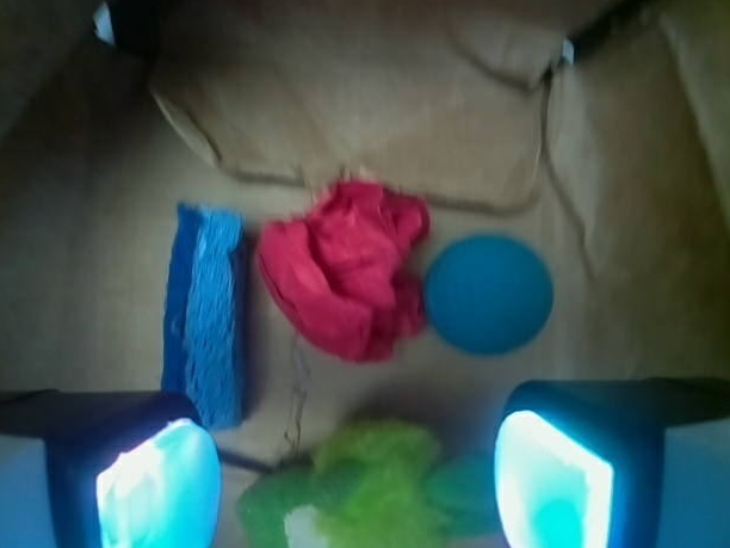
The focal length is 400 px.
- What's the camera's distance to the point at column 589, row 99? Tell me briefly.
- The point at column 589, row 99 appears at a camera distance of 134mm.
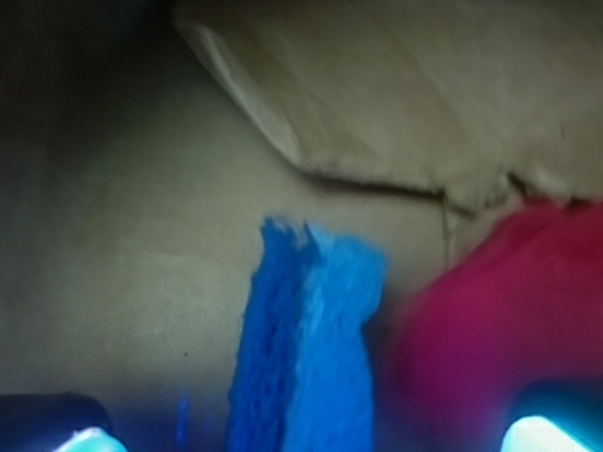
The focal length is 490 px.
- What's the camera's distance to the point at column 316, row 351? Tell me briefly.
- The point at column 316, row 351 appears at a camera distance of 66mm.
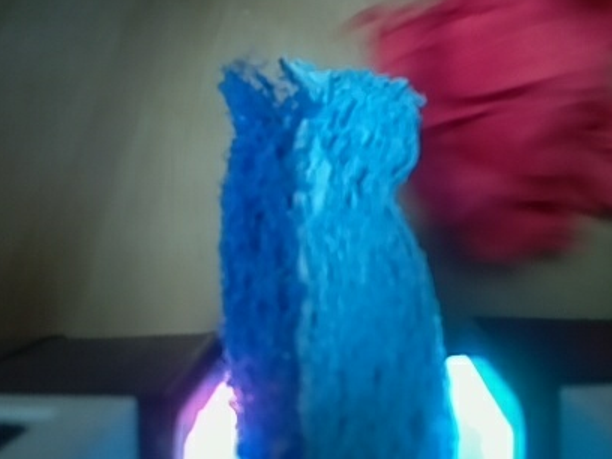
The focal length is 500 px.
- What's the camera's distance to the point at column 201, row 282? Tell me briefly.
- The point at column 201, row 282 appears at a camera distance of 118mm.
